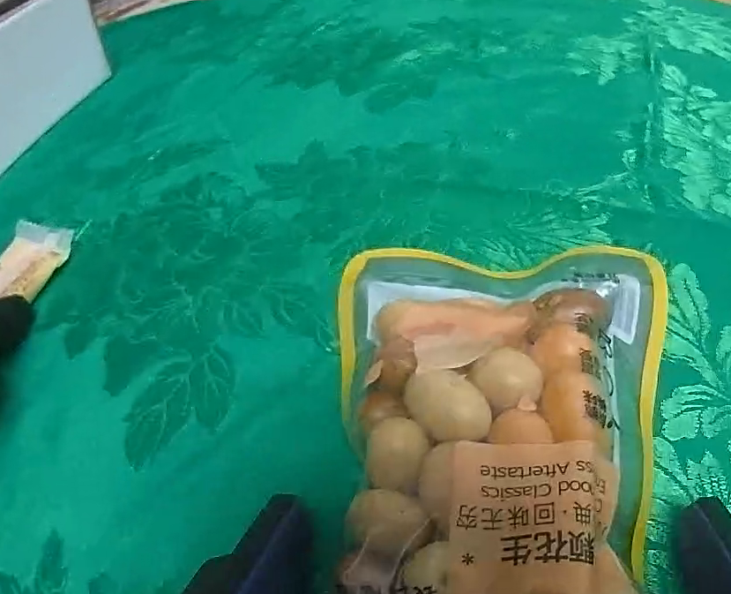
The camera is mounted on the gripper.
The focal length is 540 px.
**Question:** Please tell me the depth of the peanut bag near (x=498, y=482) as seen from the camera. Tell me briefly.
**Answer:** Depth: 87 millimetres.

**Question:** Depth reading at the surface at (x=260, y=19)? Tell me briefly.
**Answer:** 428 millimetres.

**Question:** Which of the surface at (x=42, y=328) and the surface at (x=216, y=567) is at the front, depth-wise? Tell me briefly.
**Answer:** The surface at (x=216, y=567).

